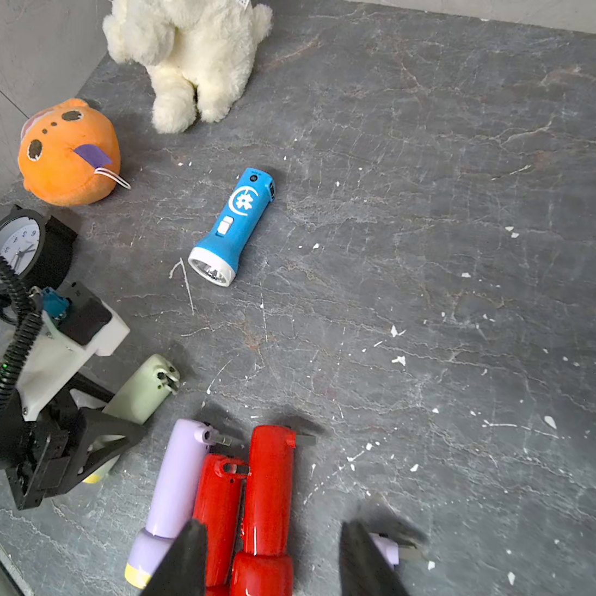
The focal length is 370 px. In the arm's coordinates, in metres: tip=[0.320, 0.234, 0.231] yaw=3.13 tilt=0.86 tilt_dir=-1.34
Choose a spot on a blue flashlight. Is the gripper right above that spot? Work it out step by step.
Blue flashlight: at (214, 255)
Spot straight below the gripper: (351, 498)
Offset right in the picture ≈ -0.110 m
Offset up in the picture ≈ 0.196 m
Picture right, in the arm's axes = (cos(yaw), sin(yaw)) = (cos(3.13), sin(3.13)) = (-1.000, 0.012)
Picture up, in the arm's axes = (-sin(yaw), cos(yaw)) = (-0.012, -1.000)
Move = offset right × picture right + offset up × picture up = -0.110 × (-1.000, 0.012) + 0.196 × (-0.012, -1.000) = (0.108, -0.197) m
New position = tip + move = (0.320, 0.234) + (0.108, -0.197) = (0.428, 0.037) m
Length of the move = √(0.108² + (-0.197)²) = 0.225 m
Lined up (within 0.02 m)? 0.225 ≥ 0.02, so no
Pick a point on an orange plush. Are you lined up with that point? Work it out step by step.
Orange plush: at (69, 159)
Spot straight below the gripper: (351, 498)
Offset right in the picture ≈ -0.275 m
Offset up in the picture ≈ 0.312 m
Picture right, in the arm's axes = (cos(yaw), sin(yaw)) = (cos(3.13), sin(3.13)) = (-1.000, 0.012)
Picture up, in the arm's axes = (-sin(yaw), cos(yaw)) = (-0.012, -1.000)
Move = offset right × picture right + offset up × picture up = -0.275 × (-1.000, 0.012) + 0.312 × (-0.012, -1.000) = (0.271, -0.315) m
New position = tip + move = (0.320, 0.234) + (0.271, -0.315) = (0.591, -0.081) m
Length of the move = √(0.271² + (-0.315)²) = 0.416 m
Lined up (within 0.02 m)? 0.416 ≥ 0.02, so no
